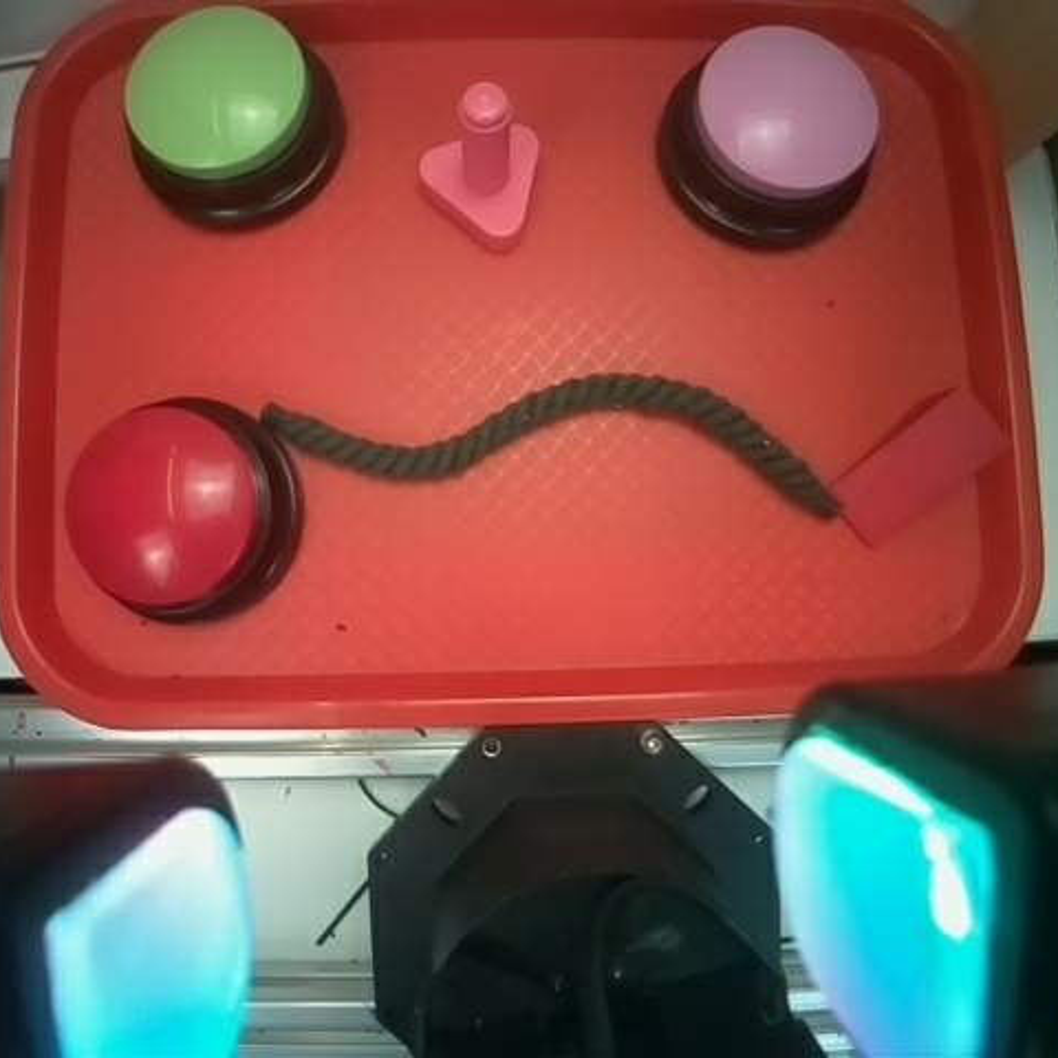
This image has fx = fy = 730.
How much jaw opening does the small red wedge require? Around 3.3 cm across.
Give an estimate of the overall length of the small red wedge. Maybe 6.7 cm.
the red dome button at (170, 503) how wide I'd put it at 8.2 cm.
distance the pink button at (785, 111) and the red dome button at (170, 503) 26.9 cm
